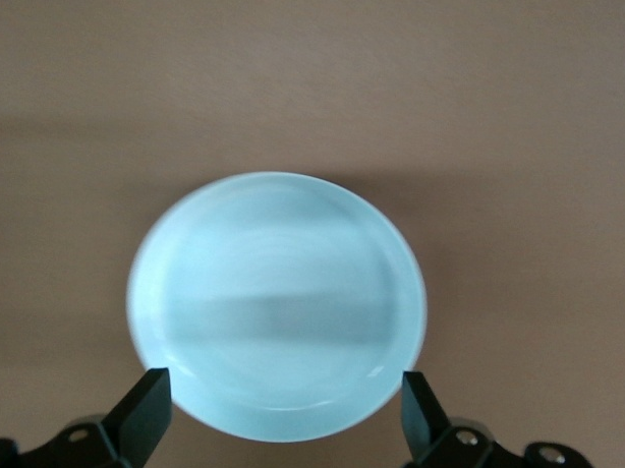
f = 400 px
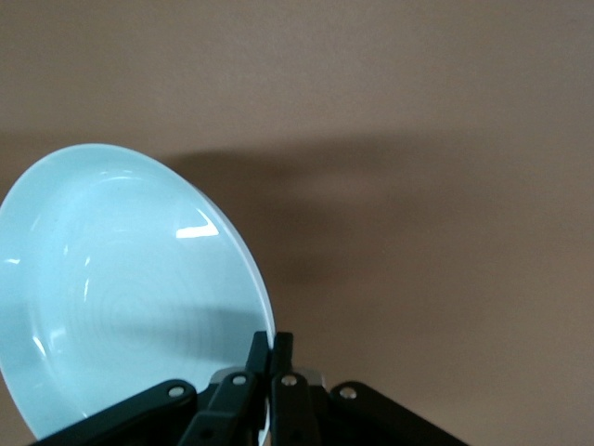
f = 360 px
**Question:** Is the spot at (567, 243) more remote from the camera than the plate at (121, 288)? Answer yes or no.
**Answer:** yes

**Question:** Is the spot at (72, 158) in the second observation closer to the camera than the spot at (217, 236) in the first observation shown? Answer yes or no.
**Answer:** yes

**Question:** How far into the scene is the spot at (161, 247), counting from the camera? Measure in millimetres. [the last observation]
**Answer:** 190 millimetres

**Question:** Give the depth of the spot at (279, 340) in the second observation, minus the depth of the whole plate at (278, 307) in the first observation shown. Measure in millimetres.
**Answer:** -116 millimetres

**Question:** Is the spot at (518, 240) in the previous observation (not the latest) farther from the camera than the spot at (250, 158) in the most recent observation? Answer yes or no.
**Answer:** no

